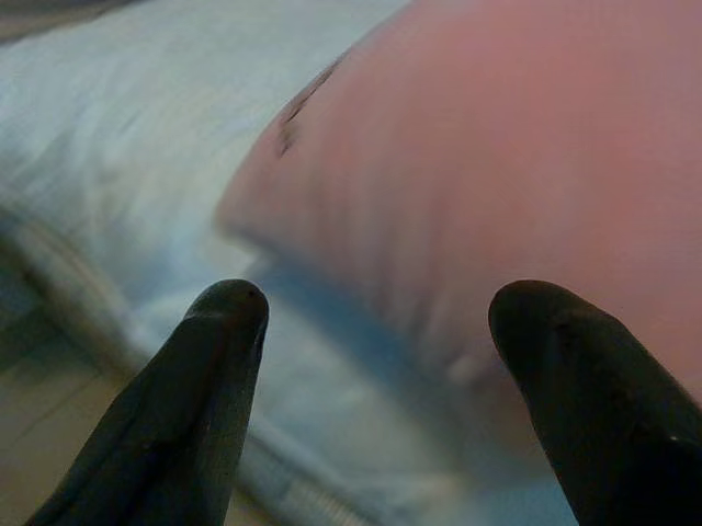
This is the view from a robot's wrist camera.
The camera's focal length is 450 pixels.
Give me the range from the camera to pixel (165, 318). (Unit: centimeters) 29.1 centimeters
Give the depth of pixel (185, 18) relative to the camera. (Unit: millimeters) 556 millimeters
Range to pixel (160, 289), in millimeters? 299 millimeters
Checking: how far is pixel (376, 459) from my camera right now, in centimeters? 21.2 centimeters
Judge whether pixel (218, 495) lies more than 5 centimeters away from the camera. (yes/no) yes
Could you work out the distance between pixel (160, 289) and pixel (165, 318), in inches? 0.8 inches
